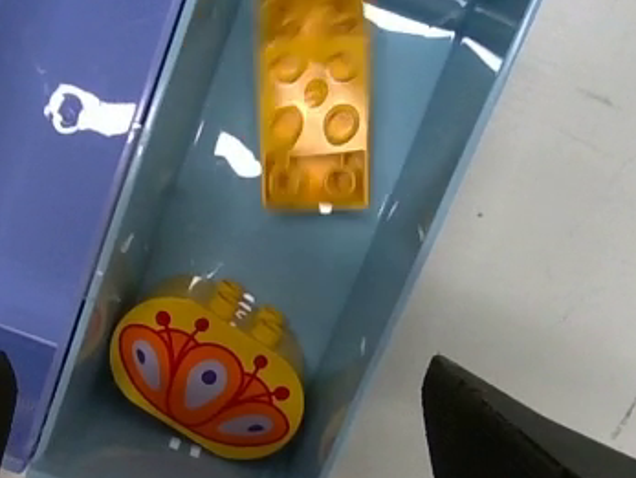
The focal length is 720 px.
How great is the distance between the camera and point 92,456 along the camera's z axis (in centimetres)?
19.2

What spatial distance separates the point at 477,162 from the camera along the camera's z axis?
244mm

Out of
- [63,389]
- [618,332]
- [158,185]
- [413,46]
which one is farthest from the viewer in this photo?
[618,332]

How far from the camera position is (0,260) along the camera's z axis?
0.240 meters

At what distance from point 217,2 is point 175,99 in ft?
0.093

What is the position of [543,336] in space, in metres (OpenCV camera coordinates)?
(0.077, 0.034, 0.253)

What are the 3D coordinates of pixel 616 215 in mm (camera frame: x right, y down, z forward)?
(98, -7, 248)

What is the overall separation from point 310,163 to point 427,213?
4.8 centimetres

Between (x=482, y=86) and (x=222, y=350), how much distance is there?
0.340ft

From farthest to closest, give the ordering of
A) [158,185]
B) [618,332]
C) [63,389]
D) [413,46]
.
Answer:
[618,332] > [413,46] > [158,185] > [63,389]

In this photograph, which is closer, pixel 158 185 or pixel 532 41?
pixel 158 185

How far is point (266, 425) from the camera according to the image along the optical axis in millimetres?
217

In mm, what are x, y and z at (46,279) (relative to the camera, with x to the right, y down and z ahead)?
(-94, 14, 241)

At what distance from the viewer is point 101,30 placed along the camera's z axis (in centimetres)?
22.9

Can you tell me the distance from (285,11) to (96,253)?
0.302 feet

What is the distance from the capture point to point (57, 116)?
0.764 ft

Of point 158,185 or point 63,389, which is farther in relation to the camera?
point 158,185

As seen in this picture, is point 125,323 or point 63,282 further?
point 63,282

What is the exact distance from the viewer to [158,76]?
165 millimetres

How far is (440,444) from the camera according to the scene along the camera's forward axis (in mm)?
137

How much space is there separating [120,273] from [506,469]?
4.82 inches

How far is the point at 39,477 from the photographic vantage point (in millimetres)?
175

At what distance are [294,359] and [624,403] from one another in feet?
0.397
